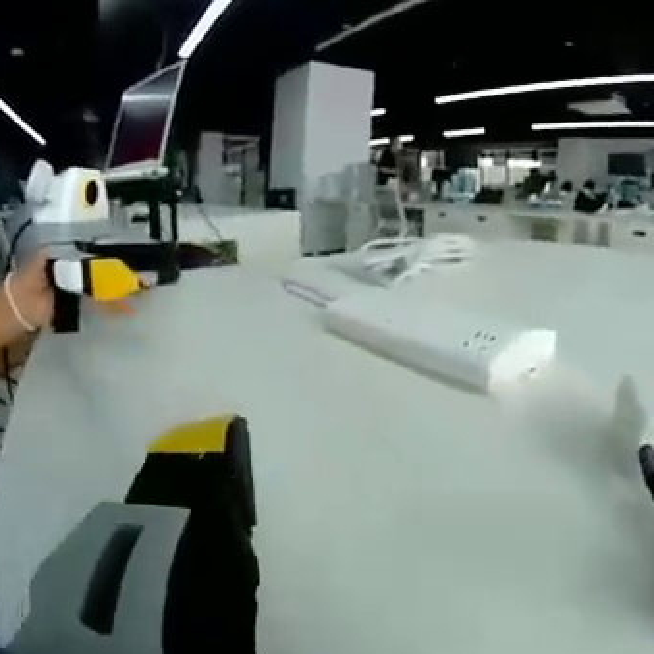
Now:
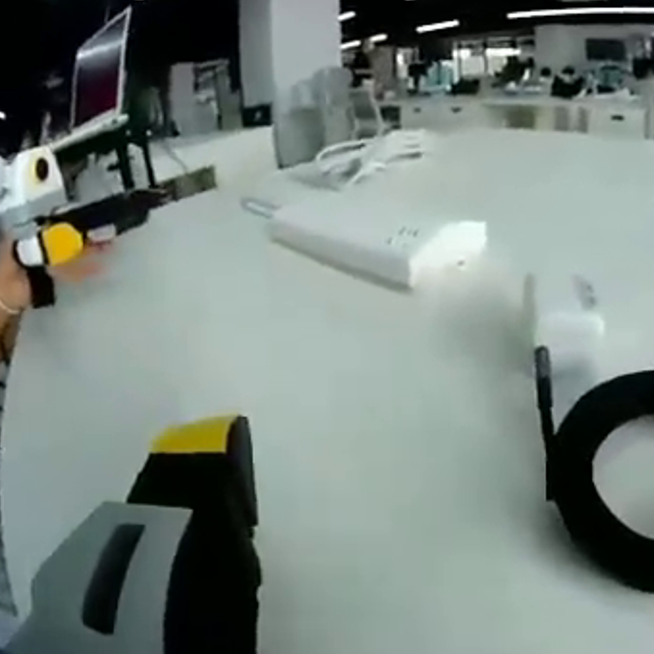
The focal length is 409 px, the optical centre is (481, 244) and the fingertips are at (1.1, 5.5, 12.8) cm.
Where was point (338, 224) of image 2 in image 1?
[401, 321]
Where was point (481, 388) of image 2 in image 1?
[578, 490]
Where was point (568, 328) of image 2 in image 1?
out of view
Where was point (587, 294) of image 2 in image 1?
out of view
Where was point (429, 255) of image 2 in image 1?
[505, 361]
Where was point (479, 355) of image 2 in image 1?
[571, 460]
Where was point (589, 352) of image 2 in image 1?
out of view
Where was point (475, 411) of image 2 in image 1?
[573, 510]
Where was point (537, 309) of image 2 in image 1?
[644, 412]
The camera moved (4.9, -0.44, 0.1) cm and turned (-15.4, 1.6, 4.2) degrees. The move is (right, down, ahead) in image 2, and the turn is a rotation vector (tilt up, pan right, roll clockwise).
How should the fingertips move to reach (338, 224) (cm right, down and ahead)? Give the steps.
Same point in image 1: (401, 321)
Lens distortion: too large to triangulate
Depth by eye ≈ 32.6 cm
Right of the camera ≈ -11.9 cm
Down from the camera ≈ -1.6 cm
From the fingertips = (right, down, depth) - fingertips = (-11.9, -1.6, 32.6) - (1.1, 5.5, 12.8) = (-13.0, -7.1, 19.8) cm
Would the fingertips close on that exact spot? no
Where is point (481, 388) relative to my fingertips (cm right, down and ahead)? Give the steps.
Same point in image 1: (578, 490)
Lens distortion: too large to triangulate
Depth by eye ≈ 18.5 cm
Right of the camera ≈ 0.0 cm
Down from the camera ≈ 6.9 cm
From the fingertips = (right, down, depth) - fingertips = (0.0, 6.9, 18.5) - (1.1, 5.5, 12.8) = (-1.1, 1.4, 5.7) cm
Would the fingertips close on that exact spot? no
